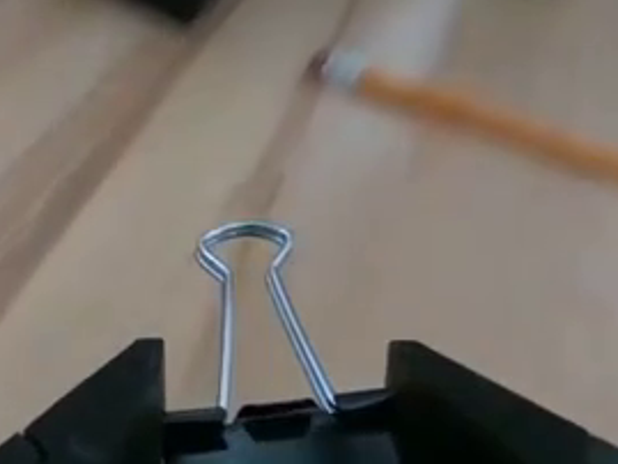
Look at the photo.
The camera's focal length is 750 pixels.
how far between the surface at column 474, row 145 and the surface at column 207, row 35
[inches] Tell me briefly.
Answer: The surface at column 474, row 145 and the surface at column 207, row 35 are 4 inches apart.
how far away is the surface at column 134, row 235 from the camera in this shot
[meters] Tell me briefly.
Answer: The distance between the lens and the surface at column 134, row 235 is 0.20 meters.
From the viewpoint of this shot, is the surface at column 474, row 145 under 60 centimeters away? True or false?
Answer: True
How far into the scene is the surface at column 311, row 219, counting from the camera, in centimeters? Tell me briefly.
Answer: The surface at column 311, row 219 has a depth from the camera of 23 centimeters.
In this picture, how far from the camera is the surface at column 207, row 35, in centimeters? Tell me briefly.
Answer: The estimated depth of the surface at column 207, row 35 from the camera is 29 centimeters.
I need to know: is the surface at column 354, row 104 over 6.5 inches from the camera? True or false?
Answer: True
